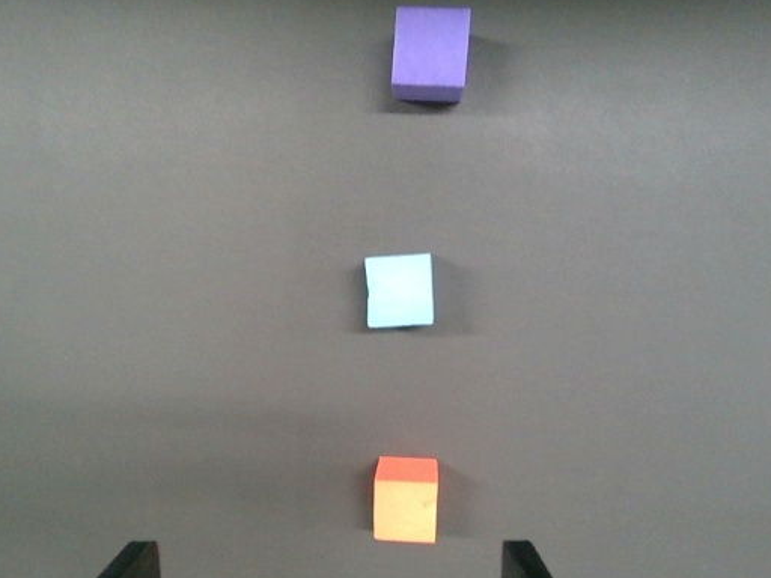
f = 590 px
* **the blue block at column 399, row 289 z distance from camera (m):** 0.523
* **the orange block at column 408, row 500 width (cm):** 6.2
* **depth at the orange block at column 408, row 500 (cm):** 55.8
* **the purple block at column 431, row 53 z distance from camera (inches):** 18.9
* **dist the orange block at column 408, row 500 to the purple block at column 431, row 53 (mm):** 397
